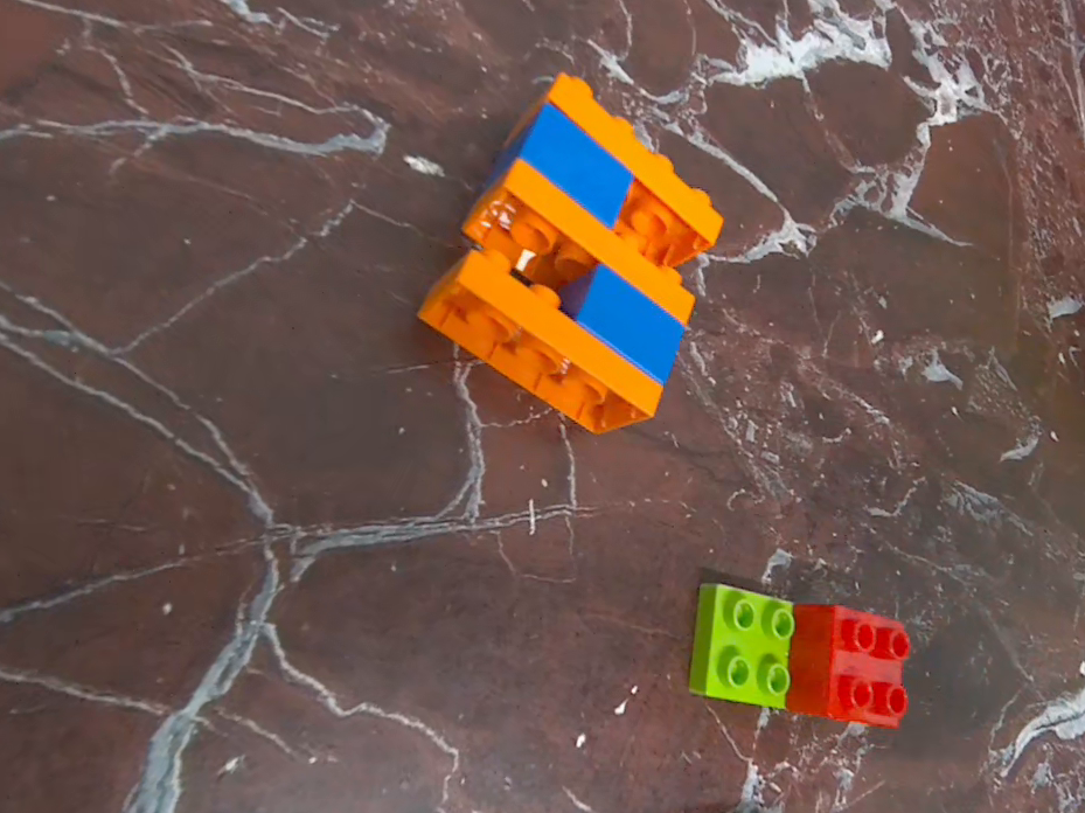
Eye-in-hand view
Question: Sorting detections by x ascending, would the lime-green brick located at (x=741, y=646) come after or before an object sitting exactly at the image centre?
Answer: after

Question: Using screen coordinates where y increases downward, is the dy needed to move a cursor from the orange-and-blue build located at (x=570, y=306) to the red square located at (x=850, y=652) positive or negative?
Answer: positive

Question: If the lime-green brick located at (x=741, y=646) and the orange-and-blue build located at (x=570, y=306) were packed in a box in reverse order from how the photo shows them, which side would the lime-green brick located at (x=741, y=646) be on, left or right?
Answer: left

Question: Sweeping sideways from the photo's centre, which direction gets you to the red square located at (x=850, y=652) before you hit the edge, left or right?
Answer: right

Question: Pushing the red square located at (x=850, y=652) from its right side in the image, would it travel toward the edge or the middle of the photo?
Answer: the middle

